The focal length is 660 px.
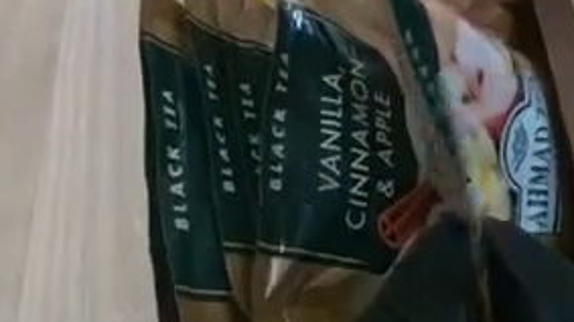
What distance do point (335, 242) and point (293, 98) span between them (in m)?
0.03

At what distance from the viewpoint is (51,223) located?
7.81 inches

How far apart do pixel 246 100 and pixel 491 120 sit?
0.04m

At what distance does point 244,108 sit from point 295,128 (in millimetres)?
13

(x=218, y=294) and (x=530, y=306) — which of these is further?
(x=218, y=294)

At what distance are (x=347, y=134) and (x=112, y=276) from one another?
0.326ft

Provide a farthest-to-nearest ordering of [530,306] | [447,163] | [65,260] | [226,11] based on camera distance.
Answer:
[65,260] > [226,11] > [447,163] > [530,306]

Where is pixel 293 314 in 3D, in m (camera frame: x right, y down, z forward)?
(0.001, 0.025, 0.110)

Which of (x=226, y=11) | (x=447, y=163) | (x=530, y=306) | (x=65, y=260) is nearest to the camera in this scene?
(x=530, y=306)

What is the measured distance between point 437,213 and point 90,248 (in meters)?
0.11

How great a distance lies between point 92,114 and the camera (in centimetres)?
20.9

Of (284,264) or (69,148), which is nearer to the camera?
(284,264)

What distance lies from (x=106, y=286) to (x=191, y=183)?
8.3 centimetres

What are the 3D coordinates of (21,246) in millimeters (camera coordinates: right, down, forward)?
(-72, 23, 198)

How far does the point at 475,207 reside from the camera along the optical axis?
0.10 m

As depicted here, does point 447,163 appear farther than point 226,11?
No

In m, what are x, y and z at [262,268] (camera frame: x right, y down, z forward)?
(-0.003, 0.017, 0.109)

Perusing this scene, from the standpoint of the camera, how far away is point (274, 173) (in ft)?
0.36

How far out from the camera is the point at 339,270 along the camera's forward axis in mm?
109

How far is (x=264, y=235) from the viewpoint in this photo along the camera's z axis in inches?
4.31

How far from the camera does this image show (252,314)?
0.11 metres

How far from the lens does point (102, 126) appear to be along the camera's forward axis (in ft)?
0.68

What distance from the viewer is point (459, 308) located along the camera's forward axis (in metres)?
0.07
